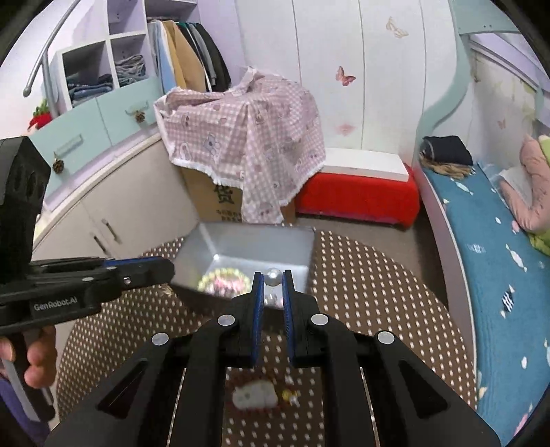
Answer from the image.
distance from camera to the spot at pixel <231, 284>: 0.250 m.
farthest of the spot at pixel <118, 206> and the spot at pixel <376, 298>: The spot at pixel <118, 206>.
real distance the spot at pixel <271, 166> to the spot at pixel <118, 206>: 0.617 m.
the spot at pixel <190, 134> depth from viewpoint: 0.756 m.
farther item, the spot at pixel <418, 312> vs the spot at pixel <271, 166>: The spot at pixel <271, 166>.
d(the spot at pixel <273, 379>, the spot at pixel <376, 298>): 0.144 m.
the spot at pixel <231, 284> to the spot at pixel <418, 312> straight line: 0.228 m.
the spot at pixel <273, 379> depth (from camera): 0.167 m.
